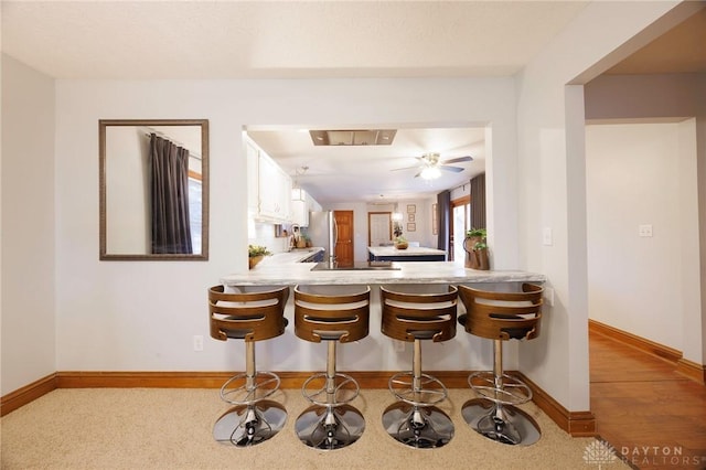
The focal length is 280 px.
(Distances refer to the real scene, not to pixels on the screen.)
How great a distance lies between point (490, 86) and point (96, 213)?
3.38 metres

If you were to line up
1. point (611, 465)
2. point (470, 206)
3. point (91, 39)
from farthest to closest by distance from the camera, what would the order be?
point (470, 206), point (91, 39), point (611, 465)

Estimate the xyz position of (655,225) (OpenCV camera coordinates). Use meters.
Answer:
(3.00, -0.09, 2.80)

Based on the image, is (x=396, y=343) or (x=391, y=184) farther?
(x=391, y=184)

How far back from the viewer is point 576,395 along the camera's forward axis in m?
1.77

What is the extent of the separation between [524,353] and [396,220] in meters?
7.74

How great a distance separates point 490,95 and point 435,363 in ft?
7.36

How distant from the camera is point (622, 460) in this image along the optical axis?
156 cm

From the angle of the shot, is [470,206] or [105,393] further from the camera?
[470,206]

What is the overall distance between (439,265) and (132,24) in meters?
2.84

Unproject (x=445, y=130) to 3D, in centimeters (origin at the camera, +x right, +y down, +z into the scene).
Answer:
(104, -118, 319)

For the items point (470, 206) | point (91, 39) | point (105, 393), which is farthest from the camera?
point (470, 206)

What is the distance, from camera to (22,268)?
2076mm

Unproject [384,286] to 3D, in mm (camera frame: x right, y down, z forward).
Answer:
(247, 403, 2219)

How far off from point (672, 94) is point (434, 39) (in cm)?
220

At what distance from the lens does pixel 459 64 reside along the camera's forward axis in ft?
6.91

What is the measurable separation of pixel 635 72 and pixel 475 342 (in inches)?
102

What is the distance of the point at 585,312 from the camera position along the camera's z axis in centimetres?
178

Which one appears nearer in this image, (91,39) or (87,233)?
(91,39)

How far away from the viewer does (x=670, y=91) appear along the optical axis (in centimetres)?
235

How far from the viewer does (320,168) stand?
4.79 m

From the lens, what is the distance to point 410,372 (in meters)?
2.10

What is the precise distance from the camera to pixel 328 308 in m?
1.74
